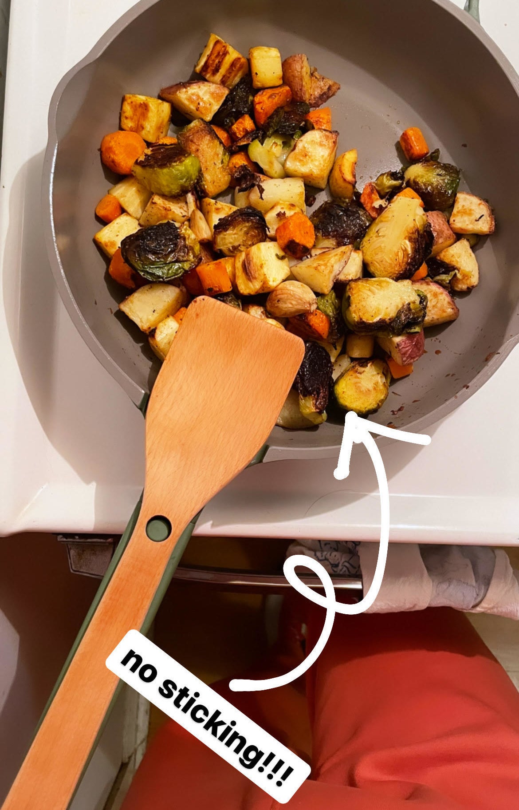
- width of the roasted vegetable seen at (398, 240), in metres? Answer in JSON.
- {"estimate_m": 0.033}
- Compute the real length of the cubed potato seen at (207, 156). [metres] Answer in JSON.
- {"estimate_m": 0.040}
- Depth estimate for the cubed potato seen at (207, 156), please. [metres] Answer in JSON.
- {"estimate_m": 0.371}
